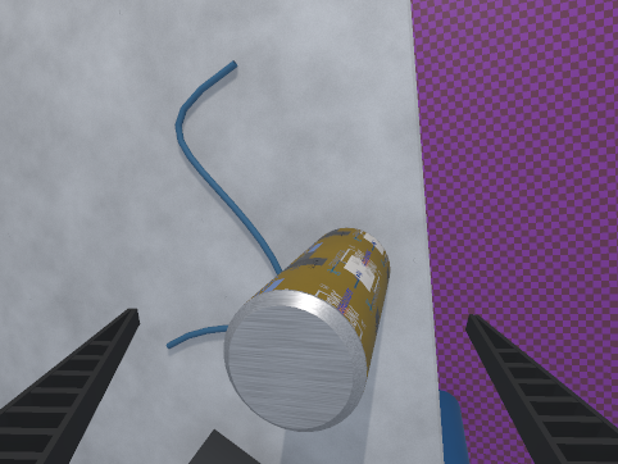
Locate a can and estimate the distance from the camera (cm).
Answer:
(310,333), 13.6 cm

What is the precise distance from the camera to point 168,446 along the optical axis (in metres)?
0.336

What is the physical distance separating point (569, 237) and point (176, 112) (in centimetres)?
80.0

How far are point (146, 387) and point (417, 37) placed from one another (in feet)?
2.560

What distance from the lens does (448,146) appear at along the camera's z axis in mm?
823

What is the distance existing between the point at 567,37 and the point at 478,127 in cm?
21.1

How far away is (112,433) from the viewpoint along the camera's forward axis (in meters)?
0.350

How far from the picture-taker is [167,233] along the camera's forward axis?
0.983ft

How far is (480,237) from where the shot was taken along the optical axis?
0.841m

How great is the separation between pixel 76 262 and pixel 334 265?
0.253 m

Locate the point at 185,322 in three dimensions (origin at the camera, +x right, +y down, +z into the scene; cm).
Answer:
(-9.5, 6.9, 31.0)

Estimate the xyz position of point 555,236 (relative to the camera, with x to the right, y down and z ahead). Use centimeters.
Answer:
(48.2, 0.7, 80.6)

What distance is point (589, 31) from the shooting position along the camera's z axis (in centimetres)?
72.8

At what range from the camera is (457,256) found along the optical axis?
2.821 ft

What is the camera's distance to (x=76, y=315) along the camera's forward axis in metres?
0.337

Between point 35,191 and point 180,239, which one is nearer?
point 180,239
